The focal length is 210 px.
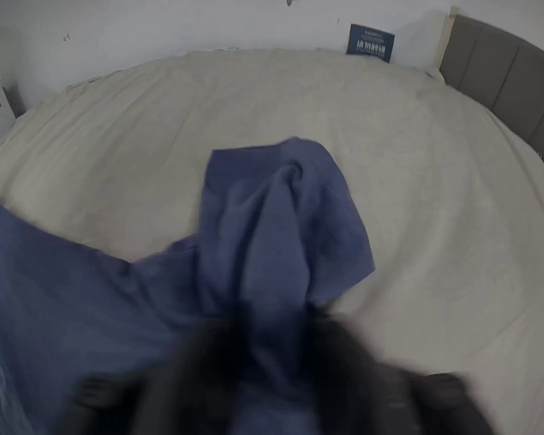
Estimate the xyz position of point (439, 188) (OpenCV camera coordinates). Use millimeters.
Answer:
(145, -24, 145)

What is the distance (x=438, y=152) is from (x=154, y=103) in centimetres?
36.2

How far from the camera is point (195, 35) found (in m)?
0.541

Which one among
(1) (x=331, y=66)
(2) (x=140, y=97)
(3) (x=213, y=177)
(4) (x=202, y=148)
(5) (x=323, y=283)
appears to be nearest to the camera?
(5) (x=323, y=283)

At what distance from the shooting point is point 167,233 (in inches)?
4.82

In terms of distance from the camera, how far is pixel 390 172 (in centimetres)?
15.5

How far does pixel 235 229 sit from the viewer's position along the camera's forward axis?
0.385ft

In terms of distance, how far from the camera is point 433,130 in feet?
0.676

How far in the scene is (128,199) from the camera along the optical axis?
0.450ft

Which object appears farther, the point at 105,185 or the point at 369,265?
the point at 105,185

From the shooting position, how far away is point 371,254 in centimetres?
10.8

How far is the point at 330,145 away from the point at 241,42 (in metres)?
0.706

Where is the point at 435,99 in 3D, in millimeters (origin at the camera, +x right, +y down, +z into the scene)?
(323, -234, 292)

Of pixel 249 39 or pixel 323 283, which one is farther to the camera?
pixel 249 39

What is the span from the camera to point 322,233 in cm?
11.7

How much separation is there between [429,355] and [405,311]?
3.2 centimetres

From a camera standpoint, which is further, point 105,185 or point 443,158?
point 443,158

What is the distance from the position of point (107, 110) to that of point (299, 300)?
381mm

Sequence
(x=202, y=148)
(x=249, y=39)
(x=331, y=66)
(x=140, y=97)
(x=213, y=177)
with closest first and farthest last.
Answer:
1. (x=213, y=177)
2. (x=202, y=148)
3. (x=140, y=97)
4. (x=331, y=66)
5. (x=249, y=39)

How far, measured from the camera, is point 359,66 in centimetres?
39.1

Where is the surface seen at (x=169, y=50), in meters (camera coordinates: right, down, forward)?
(-0.391, -0.624, 0.574)

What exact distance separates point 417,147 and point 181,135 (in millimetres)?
237

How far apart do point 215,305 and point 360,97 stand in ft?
0.988
